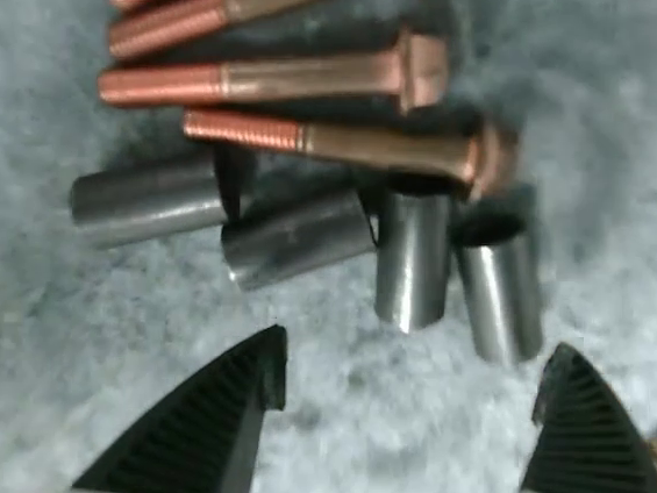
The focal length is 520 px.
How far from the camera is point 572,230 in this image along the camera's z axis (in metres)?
0.138

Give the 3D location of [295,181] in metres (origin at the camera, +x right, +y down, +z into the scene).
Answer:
(-0.008, -0.016, 0.132)

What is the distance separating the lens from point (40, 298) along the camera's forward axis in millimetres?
139

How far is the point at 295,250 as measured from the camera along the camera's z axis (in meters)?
0.126

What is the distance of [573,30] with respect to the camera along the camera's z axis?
12.0cm

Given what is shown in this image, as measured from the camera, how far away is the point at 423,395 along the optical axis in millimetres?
156

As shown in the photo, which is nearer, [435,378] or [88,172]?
[88,172]

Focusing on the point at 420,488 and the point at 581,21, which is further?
the point at 420,488

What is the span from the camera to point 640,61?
123mm

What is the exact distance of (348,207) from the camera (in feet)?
0.405

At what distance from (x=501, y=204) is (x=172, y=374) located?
101 millimetres

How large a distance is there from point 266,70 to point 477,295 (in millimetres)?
76

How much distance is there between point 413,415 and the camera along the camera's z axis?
15.8 centimetres

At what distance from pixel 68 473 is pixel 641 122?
0.188 m

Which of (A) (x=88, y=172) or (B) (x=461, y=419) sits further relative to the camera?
(B) (x=461, y=419)

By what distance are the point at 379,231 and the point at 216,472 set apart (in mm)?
69

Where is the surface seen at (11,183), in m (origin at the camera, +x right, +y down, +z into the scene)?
(-0.078, -0.016, 0.129)
